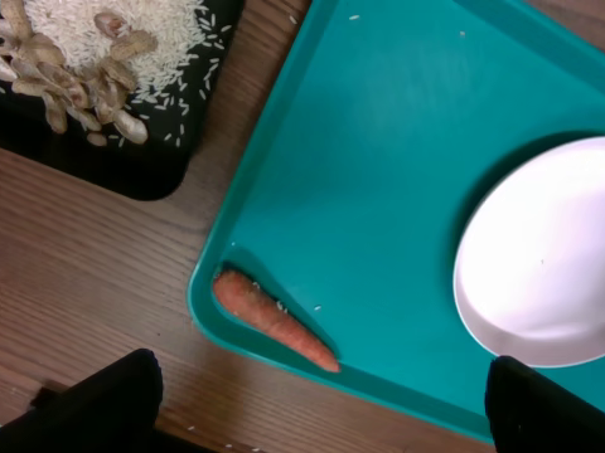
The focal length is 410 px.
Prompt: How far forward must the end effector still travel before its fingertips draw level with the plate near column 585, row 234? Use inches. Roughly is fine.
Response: Around 8 in

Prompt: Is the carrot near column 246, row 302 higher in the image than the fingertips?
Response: Yes

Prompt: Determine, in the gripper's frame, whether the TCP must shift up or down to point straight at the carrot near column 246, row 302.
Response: Down

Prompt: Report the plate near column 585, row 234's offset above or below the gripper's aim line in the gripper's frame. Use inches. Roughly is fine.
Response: 3 in down

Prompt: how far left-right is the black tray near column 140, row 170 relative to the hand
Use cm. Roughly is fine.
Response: 12 cm left

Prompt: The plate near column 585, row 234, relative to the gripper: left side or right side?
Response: Right

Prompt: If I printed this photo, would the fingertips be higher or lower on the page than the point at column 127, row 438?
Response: Higher

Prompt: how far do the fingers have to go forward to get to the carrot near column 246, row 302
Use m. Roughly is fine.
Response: Around 0.17 m

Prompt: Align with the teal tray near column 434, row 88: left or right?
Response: Right

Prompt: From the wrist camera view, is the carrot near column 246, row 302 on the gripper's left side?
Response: Yes

